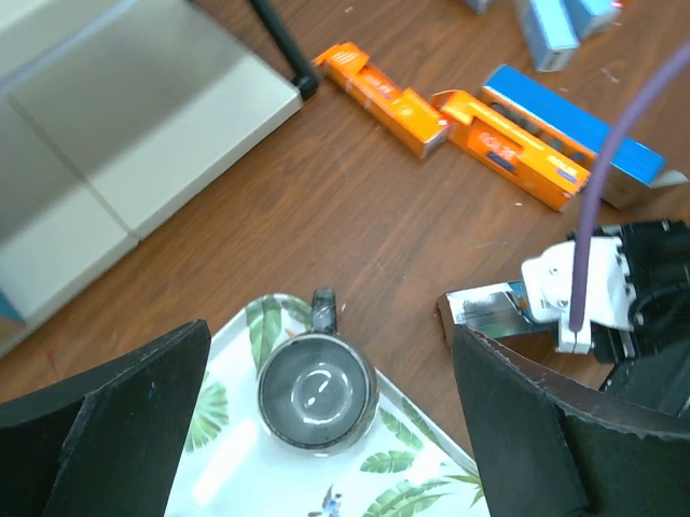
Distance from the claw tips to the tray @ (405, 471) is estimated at 266 mm.
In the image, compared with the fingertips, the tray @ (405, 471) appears lower.
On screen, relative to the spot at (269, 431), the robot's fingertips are higher.
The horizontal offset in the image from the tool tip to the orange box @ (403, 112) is 65 mm to the right.
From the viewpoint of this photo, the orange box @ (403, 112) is 442 mm away.
